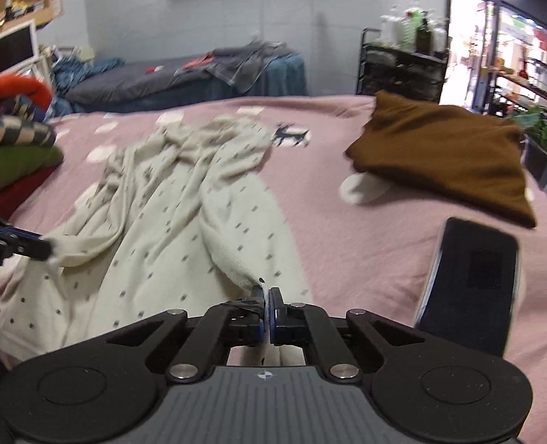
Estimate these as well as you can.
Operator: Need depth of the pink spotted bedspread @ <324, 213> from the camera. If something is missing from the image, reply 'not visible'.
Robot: 27.7 cm
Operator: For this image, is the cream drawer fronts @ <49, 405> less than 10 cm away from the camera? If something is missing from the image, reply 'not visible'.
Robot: not visible
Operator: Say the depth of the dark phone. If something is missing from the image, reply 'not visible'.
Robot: 15.0 cm
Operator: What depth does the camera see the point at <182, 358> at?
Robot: 6.0 cm
